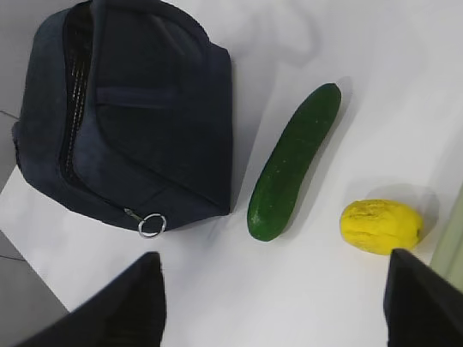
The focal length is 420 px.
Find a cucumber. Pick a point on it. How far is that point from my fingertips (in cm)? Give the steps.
Where the fingertips would meet: pixel (272, 278), depth: about 12.1 cm
Cucumber: pixel (293, 159), depth: about 41.3 cm
Ahead = object depth - fingertip depth = 41.3 - 12.1 = 29.2 cm
Right of the fingertips: about 1.8 cm
Down from the fingertips: about -5.5 cm
Total distance = sqrt(ahead^2 + right^2 + down^2) = sqrt(29.2^2 + 1.8^2 + (-5.5)^2) = 29.8 cm
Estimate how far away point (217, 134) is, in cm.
46.3
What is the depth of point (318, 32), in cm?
49.8
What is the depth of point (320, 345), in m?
0.37
